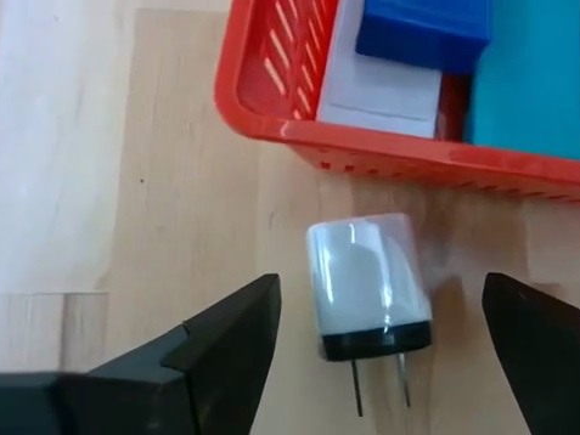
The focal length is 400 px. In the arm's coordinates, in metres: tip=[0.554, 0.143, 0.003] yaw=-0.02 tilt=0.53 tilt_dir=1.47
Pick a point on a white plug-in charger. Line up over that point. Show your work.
White plug-in charger: pixel (364, 283)
Spot straight below the gripper: (385, 288)
Offset right in the picture ~ -0.008 m
Offset up in the picture ~ 0.001 m
Picture right, in the arm's axes = (cos(yaw), sin(yaw)) = (cos(-0.02), sin(-0.02)) = (1.000, -0.020)
Picture up, in the arm's axes = (-sin(yaw), cos(yaw)) = (0.020, 1.000)
Move = offset right * picture right + offset up * picture up = -0.008 * (1.000, -0.020) + 0.001 * (0.020, 1.000) = (-0.008, 0.001) m
New position = tip + move = (0.554, 0.143) + (-0.008, 0.001) = (0.546, 0.144) m
Length of the move = sqrt((-0.008)**2 + 0.001**2) = 0.008 m
Lined up before moving (within 0.02 m)? 0.008 < 0.02, so yes
